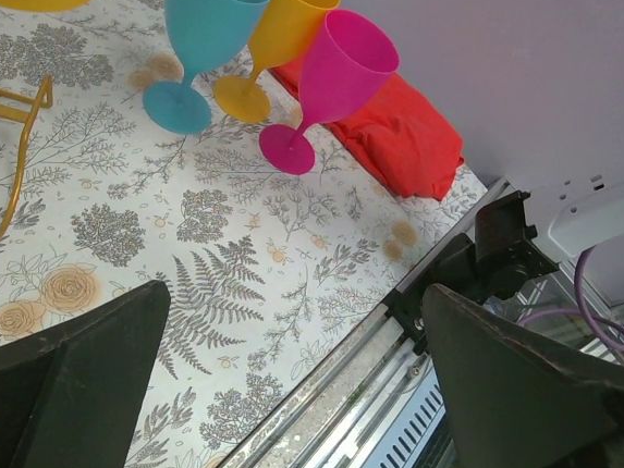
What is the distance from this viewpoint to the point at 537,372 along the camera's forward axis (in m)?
0.081

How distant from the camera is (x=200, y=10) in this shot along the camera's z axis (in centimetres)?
33.8

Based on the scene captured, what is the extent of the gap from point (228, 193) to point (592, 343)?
1.954ft

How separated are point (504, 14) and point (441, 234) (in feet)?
1.154

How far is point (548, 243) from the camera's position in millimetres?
398

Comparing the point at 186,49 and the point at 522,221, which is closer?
the point at 186,49

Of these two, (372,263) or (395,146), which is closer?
(372,263)

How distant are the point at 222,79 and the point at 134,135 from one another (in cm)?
15.0

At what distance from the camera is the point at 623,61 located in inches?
23.04

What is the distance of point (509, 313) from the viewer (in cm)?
58.6

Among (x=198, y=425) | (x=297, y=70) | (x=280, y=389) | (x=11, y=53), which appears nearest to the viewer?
(x=198, y=425)

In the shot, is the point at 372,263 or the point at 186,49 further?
the point at 372,263

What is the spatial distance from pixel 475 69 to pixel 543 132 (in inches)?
5.91

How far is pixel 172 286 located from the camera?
0.371 meters

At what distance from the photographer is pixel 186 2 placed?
13.29 inches

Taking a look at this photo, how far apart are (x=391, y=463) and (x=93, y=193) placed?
37.1 cm

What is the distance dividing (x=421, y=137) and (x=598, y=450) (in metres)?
0.592

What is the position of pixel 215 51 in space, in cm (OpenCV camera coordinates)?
(-8.7, -16.2, 37.6)

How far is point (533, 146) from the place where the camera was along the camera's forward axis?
703 millimetres

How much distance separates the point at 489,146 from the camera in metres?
0.745

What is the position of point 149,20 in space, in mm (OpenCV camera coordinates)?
(-200, -263, 515)

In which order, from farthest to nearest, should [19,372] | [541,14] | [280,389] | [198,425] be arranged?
[541,14]
[280,389]
[198,425]
[19,372]

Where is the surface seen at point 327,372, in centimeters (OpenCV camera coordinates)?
(1.4, 13.4, 40.5)
